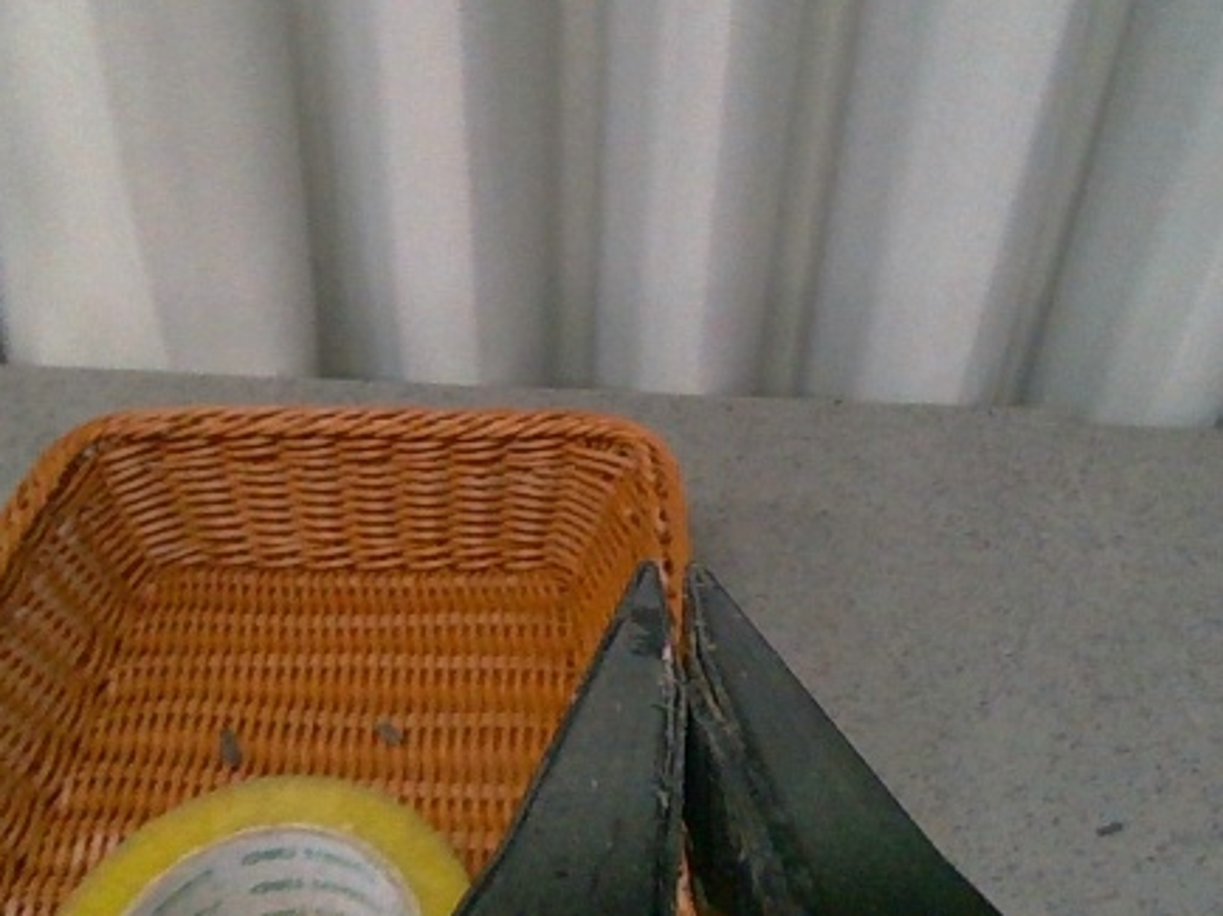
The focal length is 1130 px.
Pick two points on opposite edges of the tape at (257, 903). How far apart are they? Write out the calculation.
Actual size ≈ 10.0 cm
Opposite edges: (64, 906), (459, 861)
Size in pixels = √((459 - 64)² + (906 - 861)²) = 398 px
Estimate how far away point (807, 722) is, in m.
0.08
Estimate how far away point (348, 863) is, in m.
0.30
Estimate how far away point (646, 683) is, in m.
0.08
